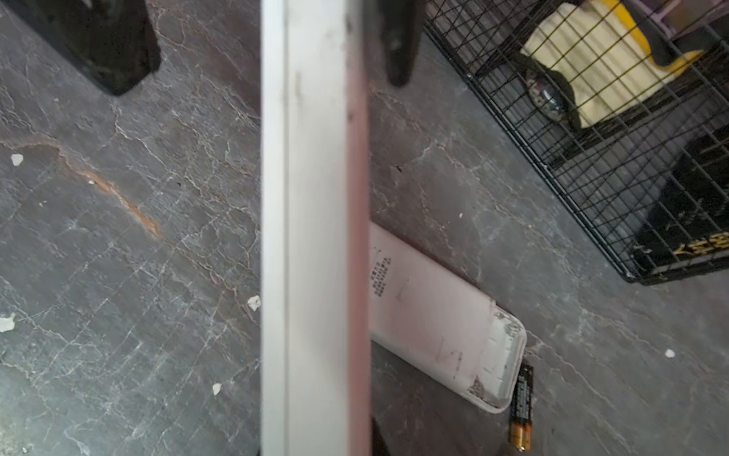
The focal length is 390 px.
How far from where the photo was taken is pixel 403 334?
0.213 m

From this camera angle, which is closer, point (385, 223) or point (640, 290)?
point (385, 223)

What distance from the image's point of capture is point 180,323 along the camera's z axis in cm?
18.8

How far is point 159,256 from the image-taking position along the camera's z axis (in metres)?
0.193

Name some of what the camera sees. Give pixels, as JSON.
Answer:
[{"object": "wire basket", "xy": [665, 186]}]

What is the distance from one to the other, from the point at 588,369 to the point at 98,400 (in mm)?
283

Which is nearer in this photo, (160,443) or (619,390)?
(160,443)

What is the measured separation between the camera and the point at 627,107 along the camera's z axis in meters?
0.274

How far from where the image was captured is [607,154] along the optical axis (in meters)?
0.339

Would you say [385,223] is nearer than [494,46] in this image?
Yes

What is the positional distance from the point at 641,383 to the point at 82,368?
13.04 inches

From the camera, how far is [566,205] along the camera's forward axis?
30.5 cm

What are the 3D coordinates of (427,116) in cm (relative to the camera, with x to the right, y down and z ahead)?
(4.3, -7.5, 28.7)

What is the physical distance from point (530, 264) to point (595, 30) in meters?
0.148

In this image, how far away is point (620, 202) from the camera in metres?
0.326

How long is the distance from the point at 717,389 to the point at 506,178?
19.5cm

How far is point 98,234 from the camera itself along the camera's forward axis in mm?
185

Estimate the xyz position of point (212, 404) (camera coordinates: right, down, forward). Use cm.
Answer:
(-7.5, 8.1, 18.2)
